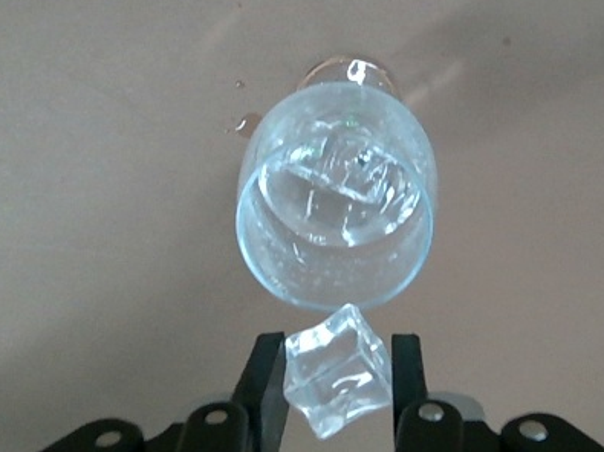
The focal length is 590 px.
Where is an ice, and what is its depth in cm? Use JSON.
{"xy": [337, 373], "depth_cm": 16.3}
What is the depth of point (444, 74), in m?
0.375
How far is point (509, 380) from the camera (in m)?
0.435
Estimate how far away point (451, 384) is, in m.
0.435
